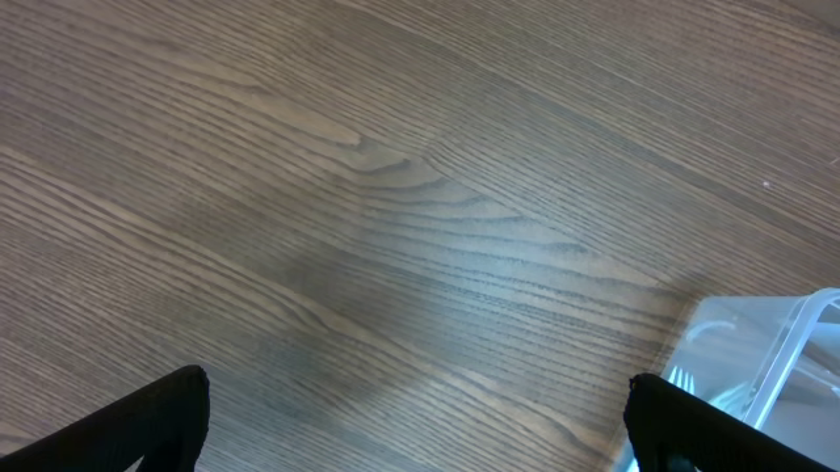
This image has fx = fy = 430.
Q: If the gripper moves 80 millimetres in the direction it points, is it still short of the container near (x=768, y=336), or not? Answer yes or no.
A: yes
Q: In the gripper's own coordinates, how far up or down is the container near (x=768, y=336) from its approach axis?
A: 87 millimetres down
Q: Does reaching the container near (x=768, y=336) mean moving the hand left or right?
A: right
